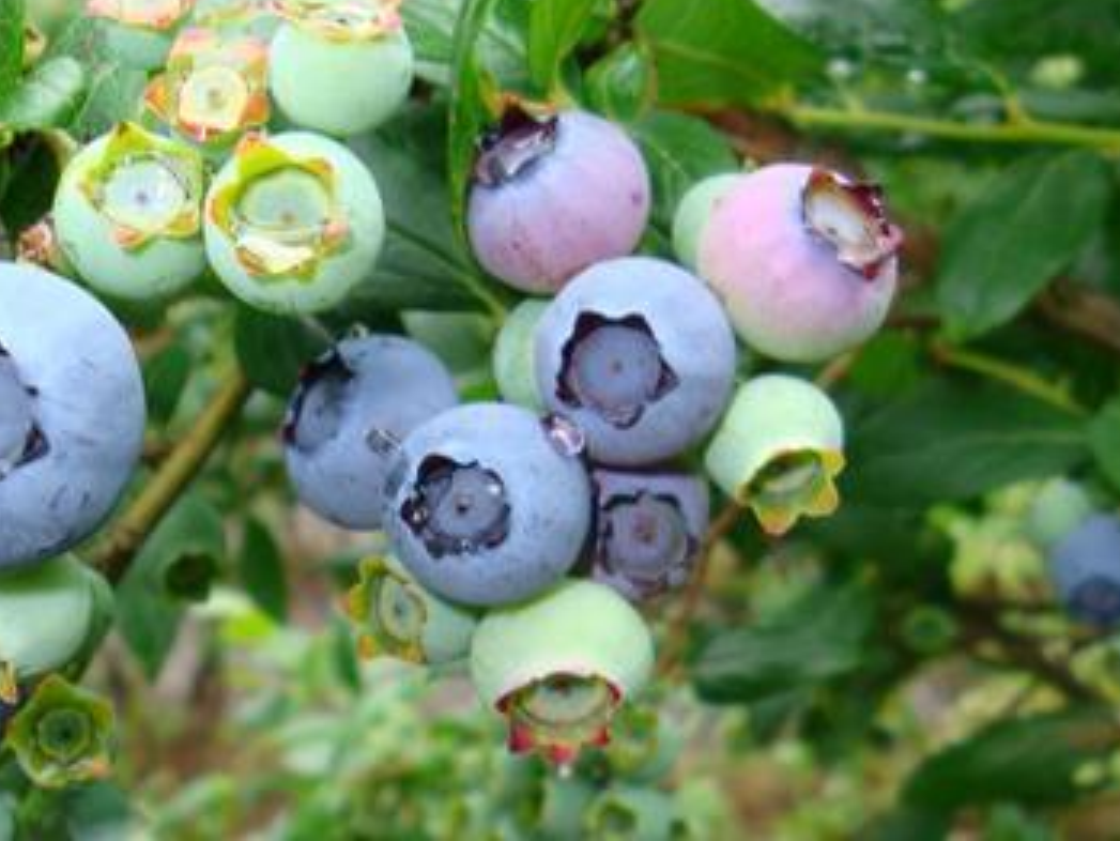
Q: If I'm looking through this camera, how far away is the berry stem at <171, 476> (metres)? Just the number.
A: 0.206
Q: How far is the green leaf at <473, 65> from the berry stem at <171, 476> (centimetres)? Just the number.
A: 4.3
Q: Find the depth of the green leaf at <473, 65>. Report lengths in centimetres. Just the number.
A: 17.9
